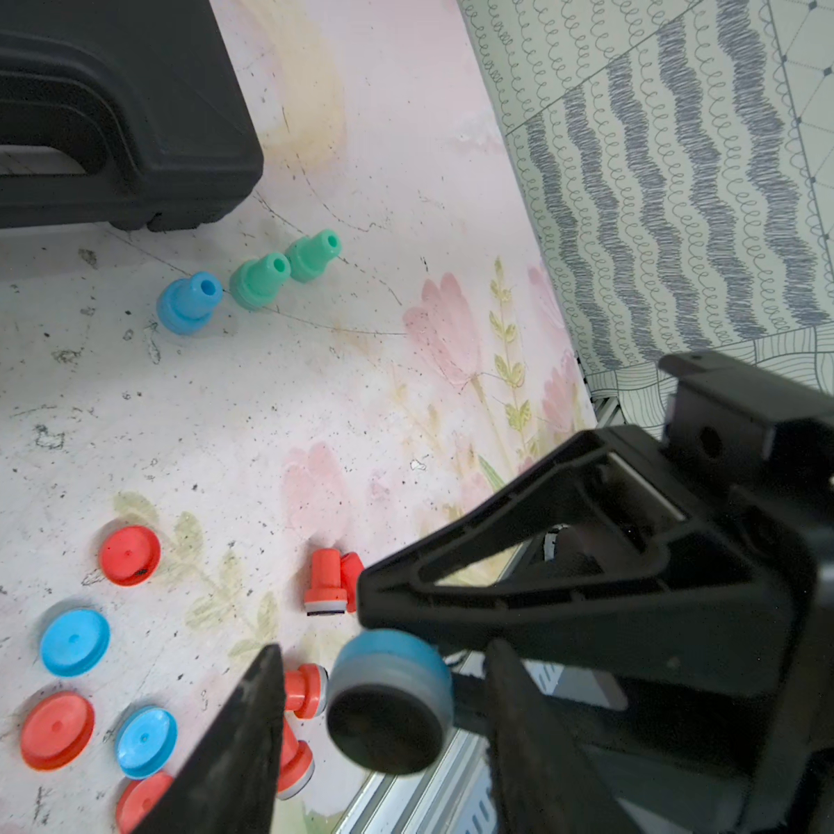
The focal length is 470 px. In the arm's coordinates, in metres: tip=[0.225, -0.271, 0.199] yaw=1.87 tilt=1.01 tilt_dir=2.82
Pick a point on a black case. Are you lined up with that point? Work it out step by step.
Black case: pixel (110, 82)
Spot straight below the gripper: (386, 670)
Gap right in the image ≈ -0.053 m
Gap up in the image ≈ 0.202 m
Image right, in the arm's axes = (cos(yaw), sin(yaw)) = (cos(1.87), sin(1.87)) = (-0.295, 0.956)
Image up, in the arm's axes = (-sin(yaw), cos(yaw)) = (-0.956, -0.295)
Move = gap right × image right + gap up × image up = -0.053 × (-0.295, 0.956) + 0.202 × (-0.956, -0.295) = (-0.177, -0.110) m
New position = tip + move = (0.225, -0.271) + (-0.177, -0.110) = (0.048, -0.381) m
Length of the move = √((-0.177)² + (-0.110)²) = 0.208 m
Lined up (within 0.02 m)? 0.208 ≥ 0.02, so no
